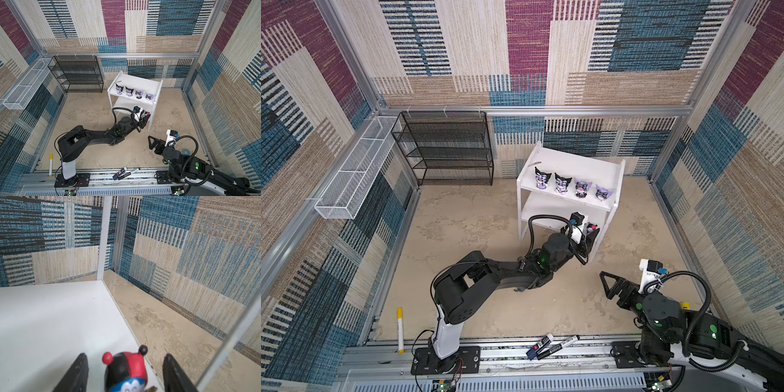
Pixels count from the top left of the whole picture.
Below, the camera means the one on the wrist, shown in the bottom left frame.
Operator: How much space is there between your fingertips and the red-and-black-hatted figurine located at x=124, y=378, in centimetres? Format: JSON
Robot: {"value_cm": 1.2}
